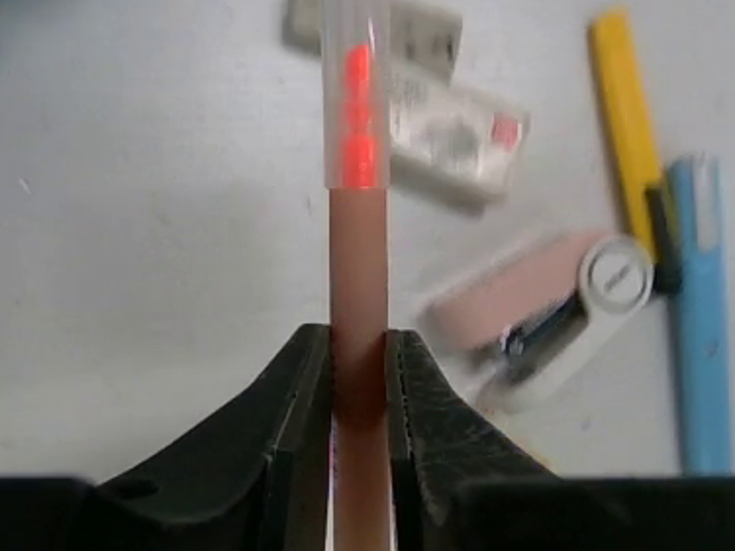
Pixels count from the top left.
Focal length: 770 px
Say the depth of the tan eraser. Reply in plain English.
I'd estimate 23.1 cm.
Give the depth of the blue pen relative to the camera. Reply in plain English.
Close to 26.7 cm.
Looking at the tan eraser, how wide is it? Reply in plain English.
Looks like 1.7 cm.
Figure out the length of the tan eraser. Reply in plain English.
I'd guess 5.2 cm.
